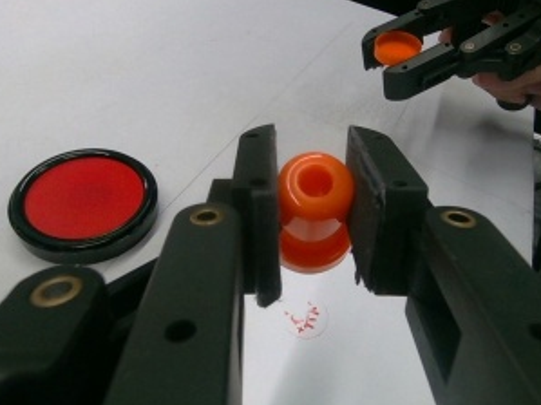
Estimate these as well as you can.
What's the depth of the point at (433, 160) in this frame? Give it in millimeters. About 281 mm
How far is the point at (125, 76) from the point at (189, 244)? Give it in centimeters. About 26.6 cm
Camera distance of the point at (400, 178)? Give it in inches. About 3.2 in
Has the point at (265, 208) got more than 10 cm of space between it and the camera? No
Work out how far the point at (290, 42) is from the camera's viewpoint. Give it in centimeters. About 36.8 cm
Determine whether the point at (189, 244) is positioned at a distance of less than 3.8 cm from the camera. No
